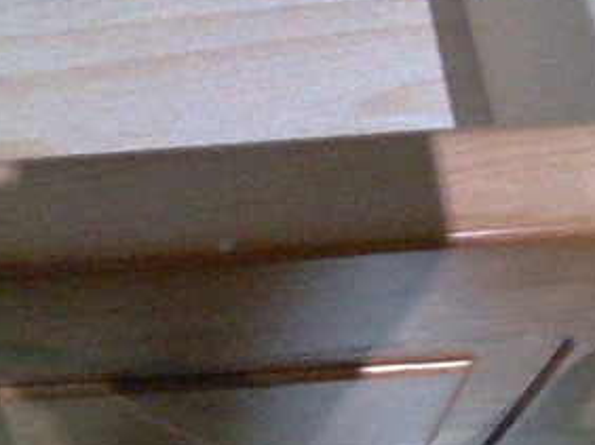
Q1. For this image, is the point at (144,235) less than 10cm away from the camera? True or false?
A1. true

Q2. From this vantage point, how far off is the point at (494,344) (cm)? Round it.
A2. 11cm

Q3. How far away does the point at (133,308) sit from the point where this was shot (cm)? Round it.
A3. 9cm

Q4. Which one is less deep in the scene, the point at (125,15) or the point at (233,275)?
A4. the point at (233,275)

